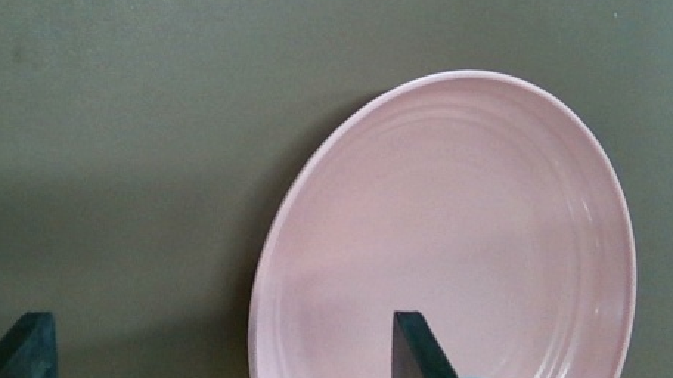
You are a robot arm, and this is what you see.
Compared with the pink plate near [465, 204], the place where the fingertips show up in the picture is lower.
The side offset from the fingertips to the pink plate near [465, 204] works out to 10.5 centimeters right.
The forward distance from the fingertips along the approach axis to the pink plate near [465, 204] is 10.2 centimeters.
